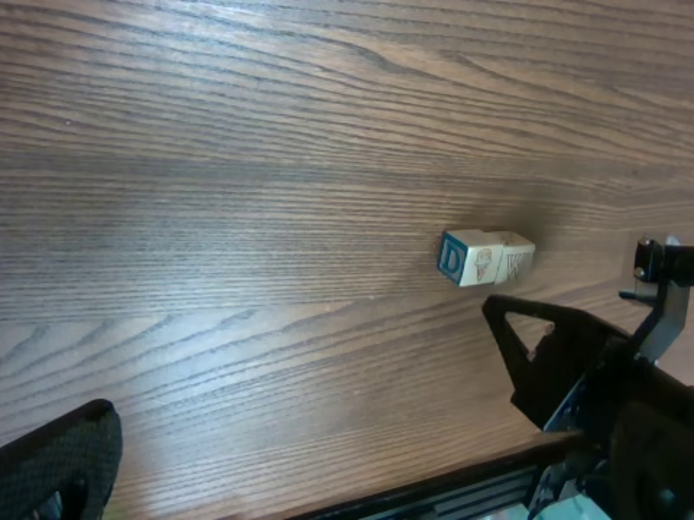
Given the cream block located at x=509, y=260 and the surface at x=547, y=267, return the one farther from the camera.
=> the surface at x=547, y=267
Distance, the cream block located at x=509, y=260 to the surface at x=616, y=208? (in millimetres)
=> approx. 143 mm
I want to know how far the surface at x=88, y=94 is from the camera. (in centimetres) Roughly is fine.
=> approx. 21 cm
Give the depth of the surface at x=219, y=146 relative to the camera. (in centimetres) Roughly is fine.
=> approx. 24 cm
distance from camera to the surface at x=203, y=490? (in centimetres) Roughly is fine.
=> approx. 34 cm
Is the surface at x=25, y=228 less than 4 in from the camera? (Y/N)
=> N
